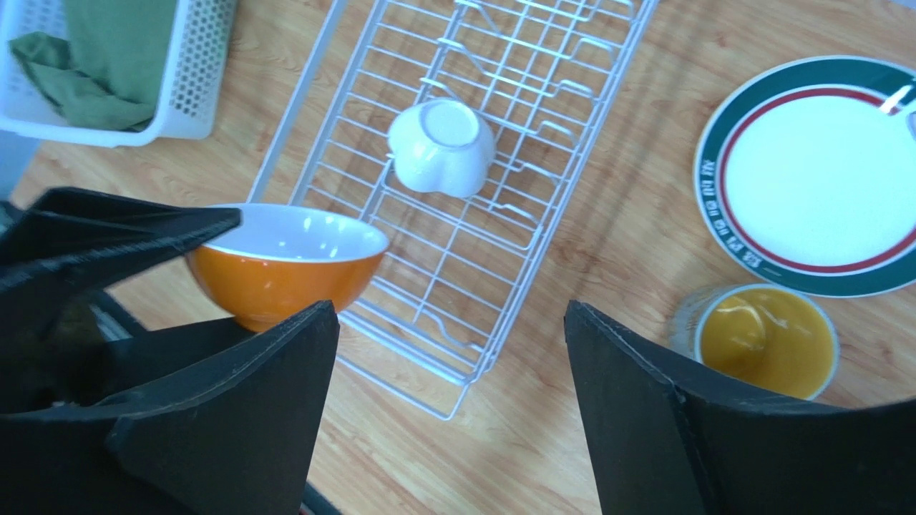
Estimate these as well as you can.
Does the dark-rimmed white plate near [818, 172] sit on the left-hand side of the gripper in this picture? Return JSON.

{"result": false}

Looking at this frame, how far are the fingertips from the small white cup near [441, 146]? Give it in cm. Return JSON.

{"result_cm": 25.0}

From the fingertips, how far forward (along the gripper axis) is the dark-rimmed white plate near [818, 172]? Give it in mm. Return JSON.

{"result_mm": 224}

